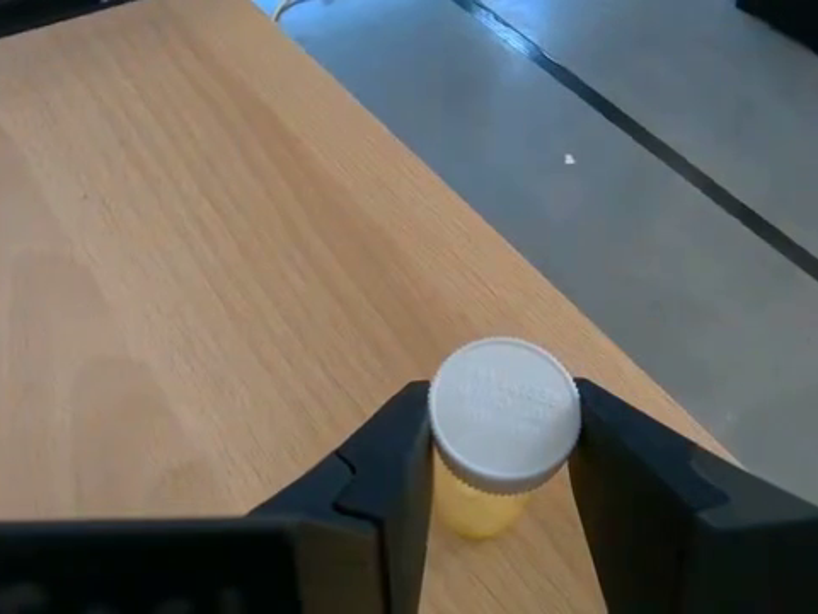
Operator: The white cap — how wide is it in reality? I need it in cm.
Robot: 2.5 cm.
Operator: Tell me the distance from the viewpoint to the white cap. I need it in cm.
Robot: 9.3 cm.
